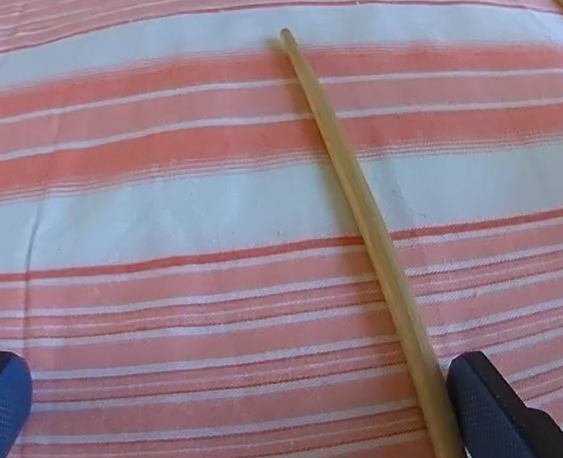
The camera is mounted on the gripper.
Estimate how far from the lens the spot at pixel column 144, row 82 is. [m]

Depth: 0.160 m.

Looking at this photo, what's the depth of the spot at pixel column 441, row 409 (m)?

About 0.107 m.

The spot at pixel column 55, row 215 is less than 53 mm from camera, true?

No.

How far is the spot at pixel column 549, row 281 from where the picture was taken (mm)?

Estimated at 127 mm.

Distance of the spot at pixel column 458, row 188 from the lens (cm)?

Roughly 14.2 cm from the viewpoint.

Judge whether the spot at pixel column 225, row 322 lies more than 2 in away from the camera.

Yes.

